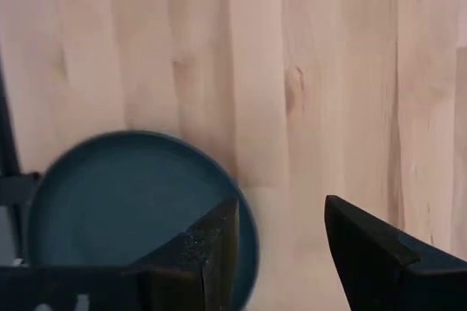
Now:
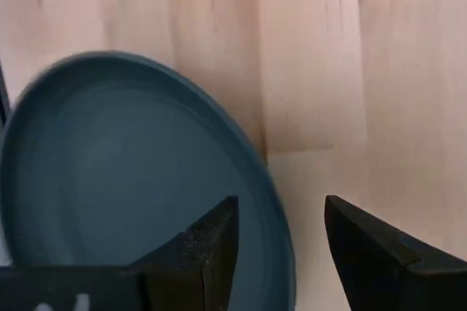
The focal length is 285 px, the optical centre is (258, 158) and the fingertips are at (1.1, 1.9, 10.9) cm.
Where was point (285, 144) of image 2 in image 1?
[250, 180]
